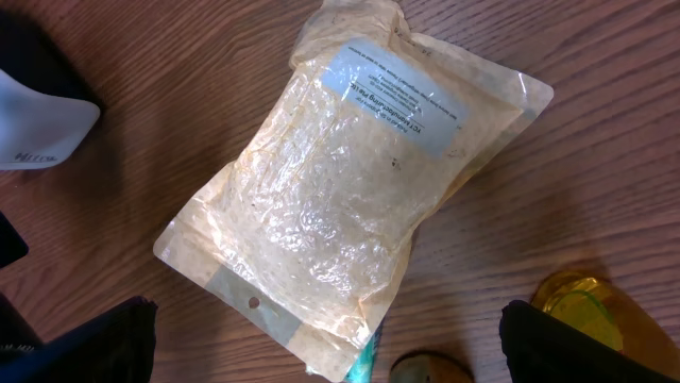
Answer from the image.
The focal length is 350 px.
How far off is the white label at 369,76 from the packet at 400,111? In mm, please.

25 millimetres

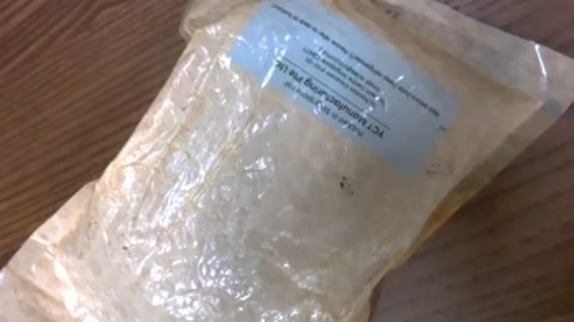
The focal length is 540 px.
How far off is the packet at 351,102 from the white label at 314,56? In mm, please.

20 millimetres

